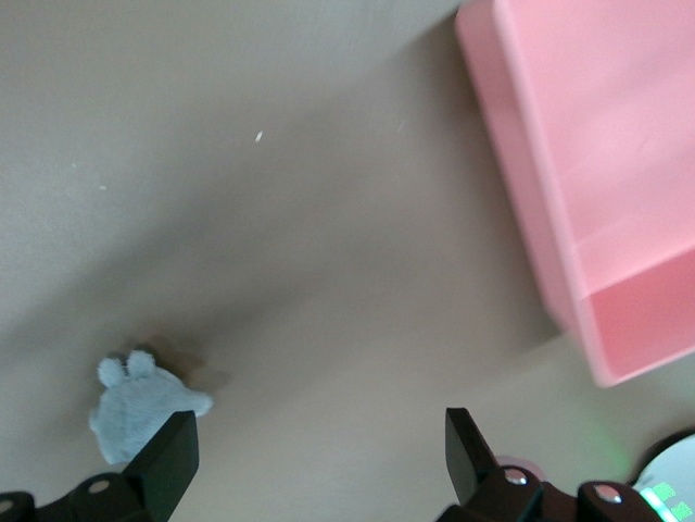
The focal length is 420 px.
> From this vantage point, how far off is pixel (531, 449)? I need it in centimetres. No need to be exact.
53 cm
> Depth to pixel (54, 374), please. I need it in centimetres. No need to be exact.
40 cm
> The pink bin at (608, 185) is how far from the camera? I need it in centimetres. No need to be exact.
38 cm
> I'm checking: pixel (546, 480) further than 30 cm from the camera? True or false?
True
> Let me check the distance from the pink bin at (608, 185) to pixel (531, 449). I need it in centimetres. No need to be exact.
34 cm
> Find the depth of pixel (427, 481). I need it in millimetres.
534 mm
